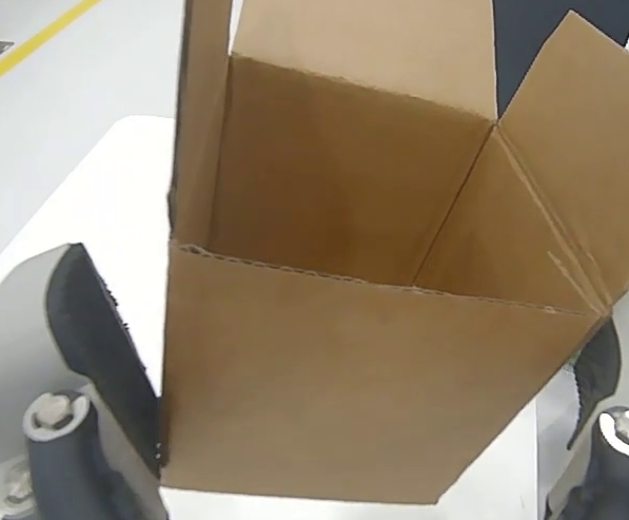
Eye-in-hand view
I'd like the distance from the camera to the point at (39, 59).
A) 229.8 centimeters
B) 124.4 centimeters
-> A
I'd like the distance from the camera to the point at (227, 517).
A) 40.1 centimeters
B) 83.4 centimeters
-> A
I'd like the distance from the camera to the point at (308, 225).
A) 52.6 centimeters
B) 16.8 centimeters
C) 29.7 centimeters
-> B
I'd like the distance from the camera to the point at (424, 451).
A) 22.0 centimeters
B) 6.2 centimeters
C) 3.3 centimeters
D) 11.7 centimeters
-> D
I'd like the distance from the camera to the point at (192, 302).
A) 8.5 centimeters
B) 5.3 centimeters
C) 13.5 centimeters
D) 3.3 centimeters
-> A
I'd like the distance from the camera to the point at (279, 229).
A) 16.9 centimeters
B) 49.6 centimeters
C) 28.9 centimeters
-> A
